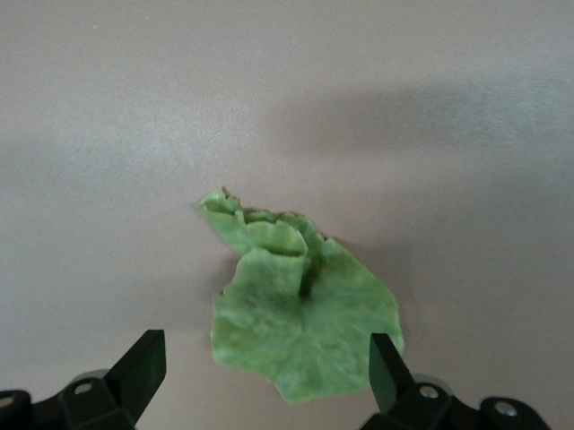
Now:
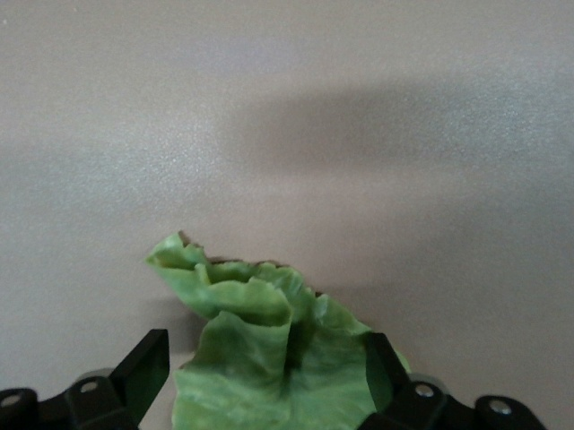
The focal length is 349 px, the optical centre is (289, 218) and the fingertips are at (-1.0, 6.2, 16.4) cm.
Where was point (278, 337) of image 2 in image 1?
[295, 266]
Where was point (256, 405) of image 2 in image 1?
[277, 321]
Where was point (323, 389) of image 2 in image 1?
[327, 311]
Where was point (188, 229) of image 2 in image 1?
[228, 186]
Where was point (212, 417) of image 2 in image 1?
[242, 332]
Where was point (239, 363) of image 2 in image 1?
[266, 288]
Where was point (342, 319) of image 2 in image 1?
[344, 258]
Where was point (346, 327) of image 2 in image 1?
[347, 264]
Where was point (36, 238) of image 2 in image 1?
[109, 192]
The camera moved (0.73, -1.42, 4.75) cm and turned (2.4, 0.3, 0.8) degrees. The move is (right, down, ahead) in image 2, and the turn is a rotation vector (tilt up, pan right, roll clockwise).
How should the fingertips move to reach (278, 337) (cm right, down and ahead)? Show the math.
Match in image 1: (295, 266)
Lens distortion: small
Corrected for the turn = (295, 266) rotated by (-2.4, -0.3, -0.8) degrees = (294, 281)
Disparity in y = 281 - 337 = -56 px
Pixels from centre = 281 - 218 = 63 px
Depth = (focal length * move down - pixels from centre * move ahead) / disparity = (349 * (-1.42) - 63 * 4.75) / (-56) = (-495.58 - 299.25) / (-56) = -794.83 / (-56) = 14.2 cm
Right of the camera = (x - centre x) * depth / focal length = (278 - 289) * 14.2 / 349 = -0.4 cm
Down from the camera = (y - centre y) * depth / focal length = (337 - 218) * 14.2 / 349 = 4.8 cm
From the fingertips = (right, down, depth) - fingertips = (-0.4, 4.8, 14.2) - (-1.0, 6.2, 16.4) = (0.6, -1.4, -2.2) cm
Between the fingers? maybe
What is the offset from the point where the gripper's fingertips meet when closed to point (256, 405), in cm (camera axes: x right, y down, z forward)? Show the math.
Match in image 1: (277, 321)
Lens distortion: small
Corrected for the turn = (277, 321) rotated by (-2.4, -0.3, -0.8) degrees = (277, 337)
Disparity in y = 337 - 405 = -68 px
Pixels from centre = 337 - 218 = 119 px
Depth = (focal length * move down - pixels from centre * move ahead) / disparity = (349 * (-1.42) - 119 * 4.75) / (-68) = (-495.58 - 565.25) / (-68) = -1060.83 / (-68) = 15.6 cm
Right of the camera = (x - centre x) * depth / focal length = (256 - 289) * 15.6 / 349 = -1.5 cm
Down from the camera = (y - centre y) * depth / focal length = (405 - 218) * 15.6 / 349 = 8.4 cm
From the fingertips = (right, down, depth) - fingertips = (-1.5, 8.4, 15.6) - (-1.0, 6.2, 16.4) = (-0.5, 2.2, -0.8) cm
Between the fingers? no
